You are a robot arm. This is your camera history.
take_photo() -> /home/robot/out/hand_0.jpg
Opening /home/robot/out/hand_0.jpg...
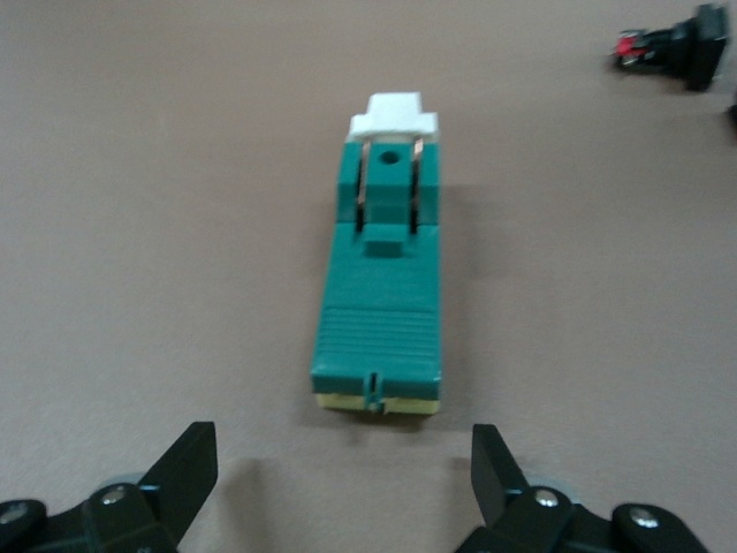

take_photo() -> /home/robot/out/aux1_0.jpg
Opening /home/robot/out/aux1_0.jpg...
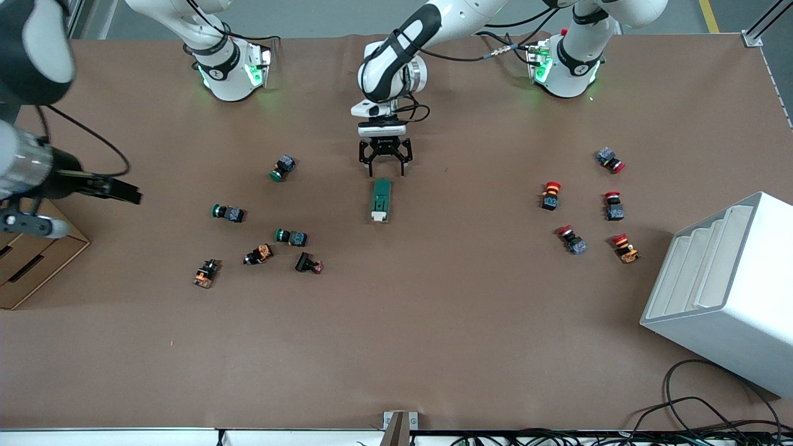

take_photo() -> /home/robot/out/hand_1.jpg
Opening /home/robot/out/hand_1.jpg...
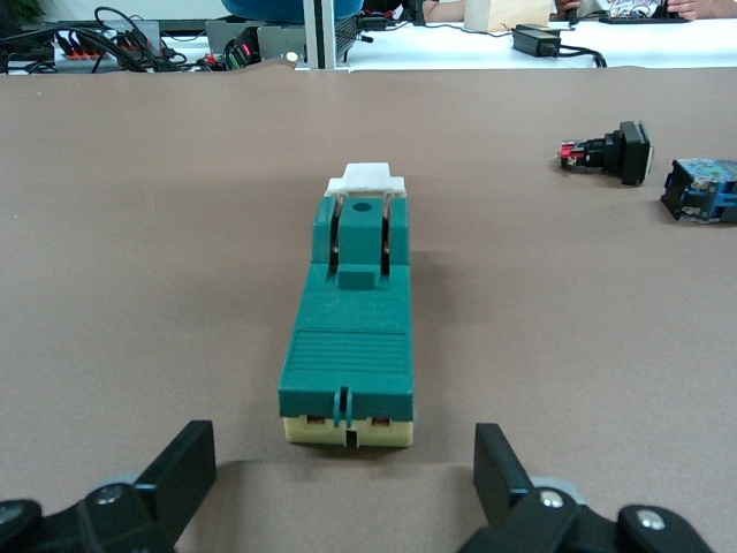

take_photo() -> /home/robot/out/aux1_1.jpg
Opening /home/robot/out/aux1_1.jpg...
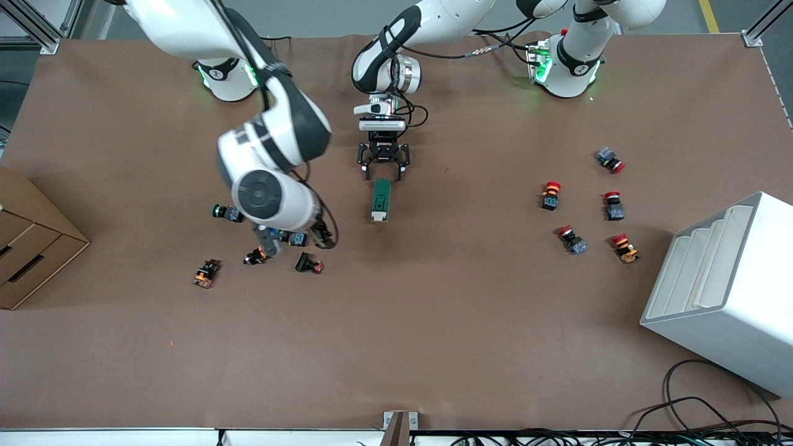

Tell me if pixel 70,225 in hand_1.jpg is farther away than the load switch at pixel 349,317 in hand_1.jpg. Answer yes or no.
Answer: yes
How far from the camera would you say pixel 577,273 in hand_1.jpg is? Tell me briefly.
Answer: I'd say 24.0 centimeters.
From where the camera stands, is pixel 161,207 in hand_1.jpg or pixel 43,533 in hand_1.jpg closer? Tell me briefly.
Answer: Pixel 43,533 in hand_1.jpg is closest.
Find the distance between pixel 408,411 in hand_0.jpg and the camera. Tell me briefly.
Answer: Its depth is about 16.1 centimeters.
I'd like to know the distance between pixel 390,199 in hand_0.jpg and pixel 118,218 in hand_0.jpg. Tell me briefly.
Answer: Estimated: 15.7 centimeters.
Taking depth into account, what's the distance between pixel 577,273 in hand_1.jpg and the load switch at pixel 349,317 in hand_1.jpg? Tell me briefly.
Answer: ~14.2 centimeters
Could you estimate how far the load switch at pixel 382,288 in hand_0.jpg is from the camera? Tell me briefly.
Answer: Roughly 16.4 centimeters from the viewpoint.
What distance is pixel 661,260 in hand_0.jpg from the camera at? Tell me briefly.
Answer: About 20.6 centimeters.
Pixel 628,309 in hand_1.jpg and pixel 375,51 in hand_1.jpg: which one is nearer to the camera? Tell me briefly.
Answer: Closer: pixel 628,309 in hand_1.jpg
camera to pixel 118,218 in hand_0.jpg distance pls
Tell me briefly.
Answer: Its depth is about 23.7 centimeters.
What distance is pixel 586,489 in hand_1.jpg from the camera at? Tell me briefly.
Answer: It's about 14.3 centimeters away.
